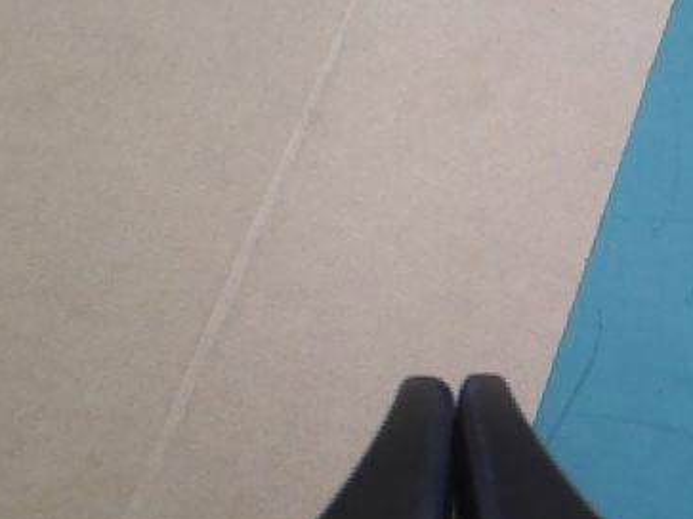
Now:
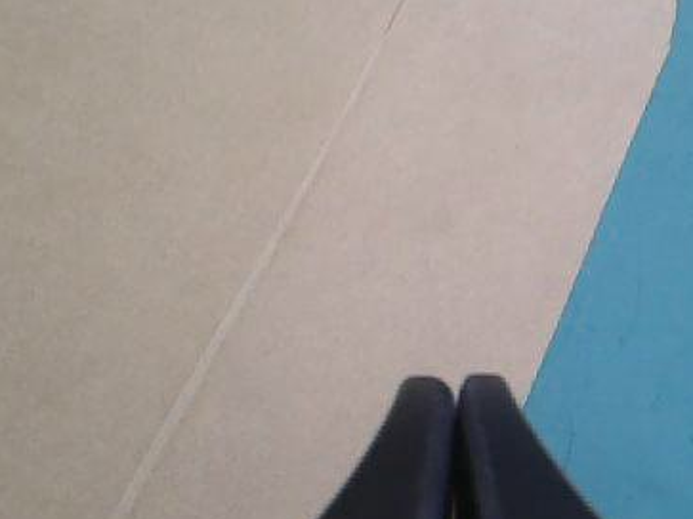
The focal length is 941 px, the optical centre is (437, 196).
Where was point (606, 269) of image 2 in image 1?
[641, 156]
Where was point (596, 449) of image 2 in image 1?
[627, 343]
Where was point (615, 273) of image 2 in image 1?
[651, 160]
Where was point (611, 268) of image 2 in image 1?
[647, 154]
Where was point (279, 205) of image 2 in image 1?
[293, 87]
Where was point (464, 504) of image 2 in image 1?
on the gripper
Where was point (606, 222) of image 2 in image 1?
[642, 105]
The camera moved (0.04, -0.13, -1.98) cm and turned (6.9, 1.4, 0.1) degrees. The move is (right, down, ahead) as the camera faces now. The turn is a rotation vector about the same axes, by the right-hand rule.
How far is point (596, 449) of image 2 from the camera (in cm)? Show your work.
Same point in image 1: (627, 343)
Lens distortion: small
Corrected for the turn = (627, 343) rotated by (-6.9, -1.4, -0.1) degrees = (608, 461)
Disparity in x = 608 - 596 = 12 px
Pixels from centre = 608 - 437 = 171 px
Depth = (focal length × move right - pixels from centre × move ahead) / disparity = (941 × 0.04 - 171 × (-1.98)) / 12 = (37.64 - (-338.58)) / 12 = 376.22 / 12 = 31.4 cm
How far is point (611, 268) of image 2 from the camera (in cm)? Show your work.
Same point in image 1: (647, 154)
Lens distortion: small
Corrected for the turn = (647, 154) rotated by (-6.9, -1.4, -0.1) degrees = (623, 267)
Disparity in x = 623 - 611 = 12 px
Pixels from centre = 623 - 437 = 186 px
Depth = (focal length × move right - pixels from centre × move ahead) / disparity = (941 × 0.04 - 186 × (-1.98)) / 12 = (37.64 - (-368.28)) / 12 = 405.92 / 12 = 33.8 cm
